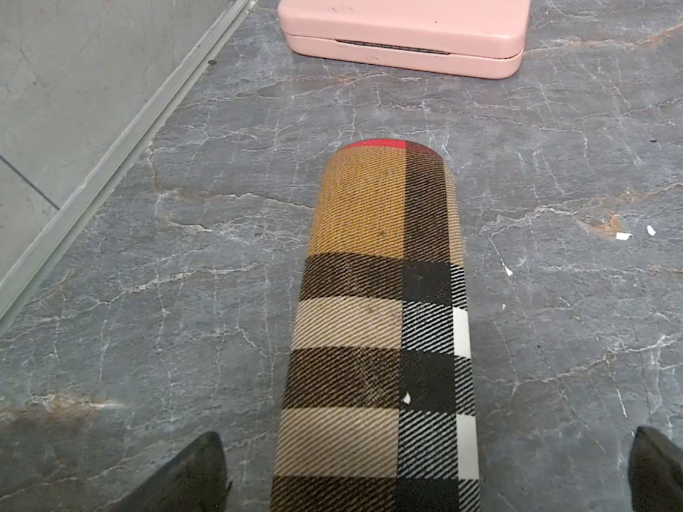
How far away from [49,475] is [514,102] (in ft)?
0.85

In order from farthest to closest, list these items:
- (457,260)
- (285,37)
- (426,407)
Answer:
(285,37) > (457,260) > (426,407)

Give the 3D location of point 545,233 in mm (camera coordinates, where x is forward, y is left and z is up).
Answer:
(174, -95, 10)

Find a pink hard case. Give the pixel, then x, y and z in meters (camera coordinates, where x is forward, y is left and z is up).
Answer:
[405, 19], at (0.239, -0.040, 0.136)

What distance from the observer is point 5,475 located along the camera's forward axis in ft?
0.56

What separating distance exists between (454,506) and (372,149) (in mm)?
121

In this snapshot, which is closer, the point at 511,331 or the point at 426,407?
the point at 426,407

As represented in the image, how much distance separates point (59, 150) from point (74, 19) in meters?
0.09

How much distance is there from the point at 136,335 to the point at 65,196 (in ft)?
0.53

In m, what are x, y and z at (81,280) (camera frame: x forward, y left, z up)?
(0.214, 0.113, -0.009)

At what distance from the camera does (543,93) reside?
22.4 cm

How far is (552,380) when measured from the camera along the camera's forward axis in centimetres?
14.2

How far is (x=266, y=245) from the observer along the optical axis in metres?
0.20

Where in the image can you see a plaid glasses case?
[382,362]

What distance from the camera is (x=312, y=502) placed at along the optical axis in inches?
4.36

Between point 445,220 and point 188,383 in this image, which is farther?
point 188,383

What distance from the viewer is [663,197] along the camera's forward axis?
0.17 meters

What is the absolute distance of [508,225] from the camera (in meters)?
0.18

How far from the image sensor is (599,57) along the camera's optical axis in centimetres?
23.3
